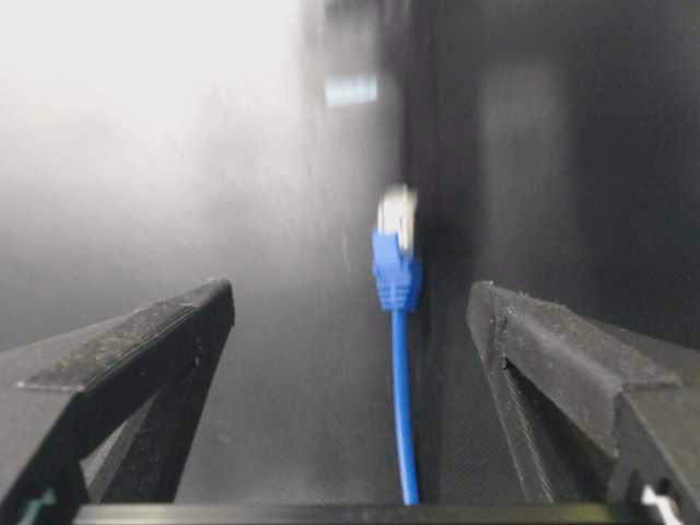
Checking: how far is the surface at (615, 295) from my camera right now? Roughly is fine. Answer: Approximately 20 cm.
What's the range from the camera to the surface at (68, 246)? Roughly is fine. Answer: Approximately 23 cm.
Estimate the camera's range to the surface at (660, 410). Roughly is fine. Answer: Approximately 9 cm.
